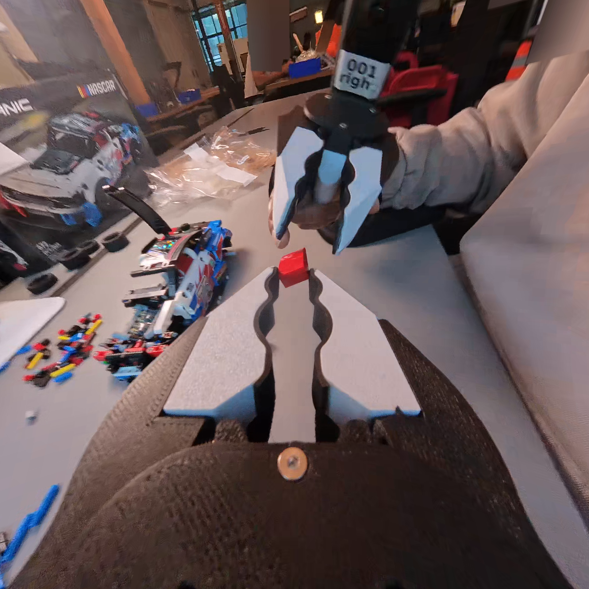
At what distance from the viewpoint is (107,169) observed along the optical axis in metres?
0.570

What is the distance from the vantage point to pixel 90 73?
52.2 cm

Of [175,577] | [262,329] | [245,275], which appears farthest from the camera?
[245,275]

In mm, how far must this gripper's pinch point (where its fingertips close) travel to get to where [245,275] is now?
204

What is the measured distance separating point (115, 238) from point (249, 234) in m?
0.275

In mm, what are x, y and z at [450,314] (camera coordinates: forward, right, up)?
(234, 148, -19)

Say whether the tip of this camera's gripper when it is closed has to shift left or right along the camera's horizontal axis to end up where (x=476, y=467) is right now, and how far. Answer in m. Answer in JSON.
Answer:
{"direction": "right", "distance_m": 0.039}

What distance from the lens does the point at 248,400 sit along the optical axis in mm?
68

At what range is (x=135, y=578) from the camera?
0.122 ft

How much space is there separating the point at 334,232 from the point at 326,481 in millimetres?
330

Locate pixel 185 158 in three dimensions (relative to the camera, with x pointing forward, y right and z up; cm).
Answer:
(61.3, -27.1, 33.8)

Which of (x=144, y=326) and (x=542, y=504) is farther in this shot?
(x=144, y=326)

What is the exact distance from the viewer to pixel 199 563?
38 millimetres

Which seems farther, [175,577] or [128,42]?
[128,42]

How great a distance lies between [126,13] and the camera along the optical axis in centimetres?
354.3

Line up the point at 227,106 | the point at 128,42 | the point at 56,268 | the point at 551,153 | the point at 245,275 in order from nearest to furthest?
the point at 551,153 → the point at 245,275 → the point at 56,268 → the point at 227,106 → the point at 128,42

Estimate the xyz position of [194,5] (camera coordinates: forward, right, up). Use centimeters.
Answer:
(437.2, -177.2, 512.1)

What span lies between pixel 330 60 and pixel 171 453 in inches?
126.91

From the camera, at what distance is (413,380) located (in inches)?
2.82

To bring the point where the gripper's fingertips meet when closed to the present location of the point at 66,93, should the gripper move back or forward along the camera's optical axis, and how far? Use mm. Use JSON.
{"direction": "forward", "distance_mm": 336}

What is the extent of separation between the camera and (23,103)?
0.435 m

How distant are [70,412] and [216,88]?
14.263 ft

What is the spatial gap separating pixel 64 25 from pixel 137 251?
473 millimetres

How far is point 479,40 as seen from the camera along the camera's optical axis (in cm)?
80.6

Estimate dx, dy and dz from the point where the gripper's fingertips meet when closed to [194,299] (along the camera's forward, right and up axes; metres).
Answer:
(0.122, -0.111, -0.020)

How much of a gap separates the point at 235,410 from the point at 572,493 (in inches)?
8.20

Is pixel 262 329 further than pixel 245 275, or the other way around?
pixel 245 275
